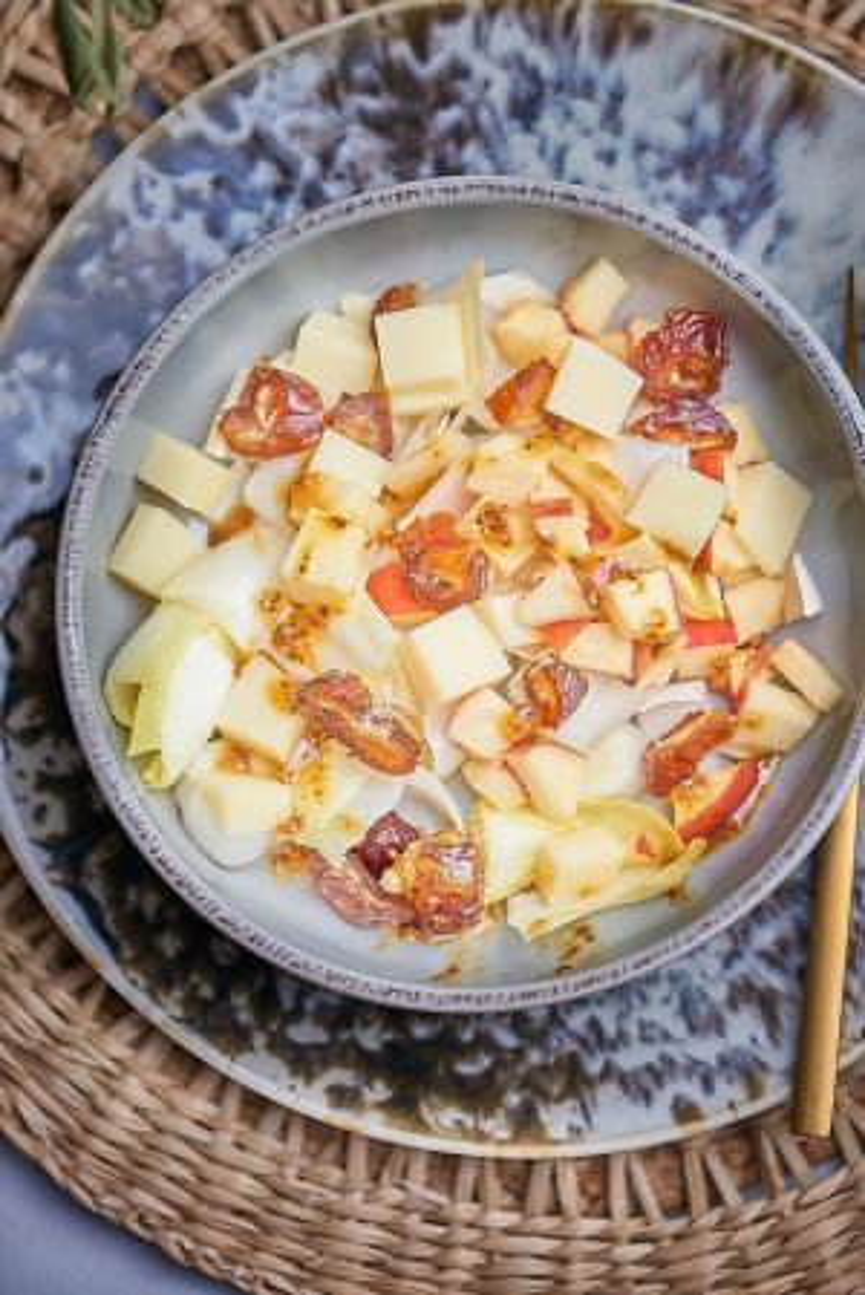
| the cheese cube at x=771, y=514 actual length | 23 mm |
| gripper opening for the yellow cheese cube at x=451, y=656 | 17 mm |
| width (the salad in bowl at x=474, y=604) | 149 mm |
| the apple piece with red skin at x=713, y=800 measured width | 11 mm |
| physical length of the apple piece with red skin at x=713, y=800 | 22 mm |
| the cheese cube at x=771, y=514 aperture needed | 14 mm |
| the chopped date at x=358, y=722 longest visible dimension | 27 mm |
